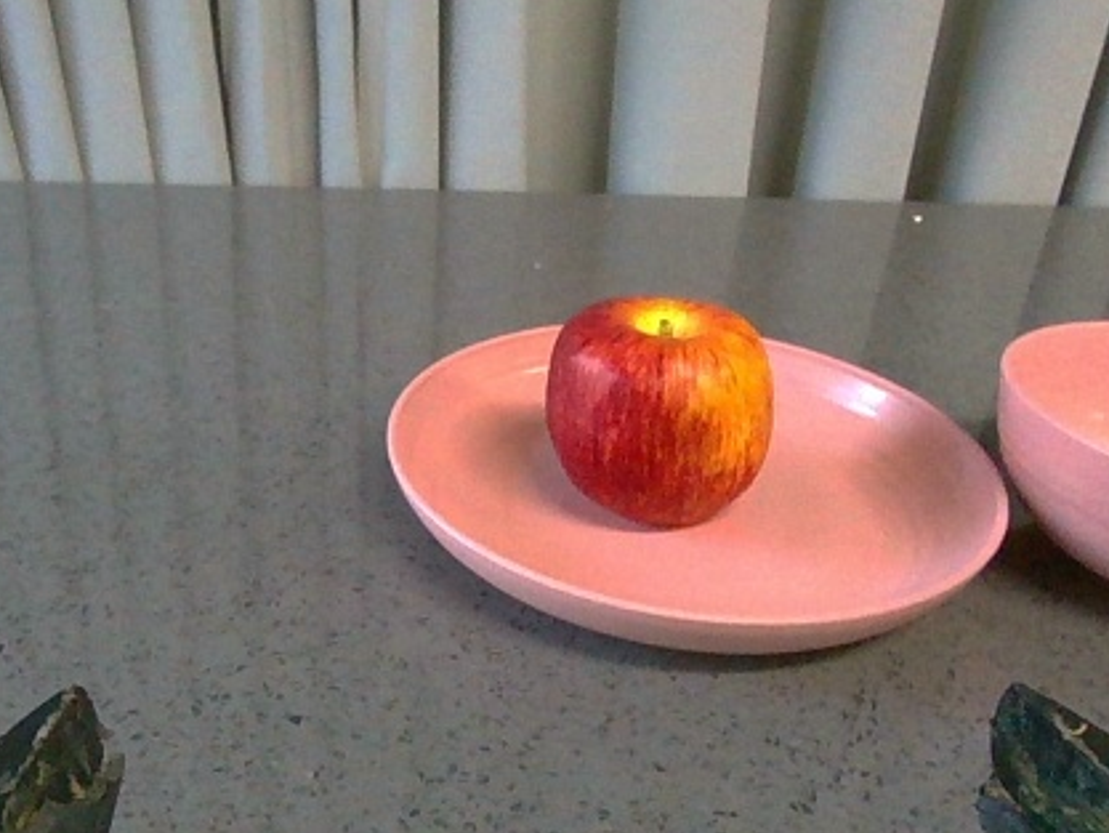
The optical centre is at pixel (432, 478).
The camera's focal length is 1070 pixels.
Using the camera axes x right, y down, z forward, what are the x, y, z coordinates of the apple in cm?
[6.6, -1.9, 30.9]
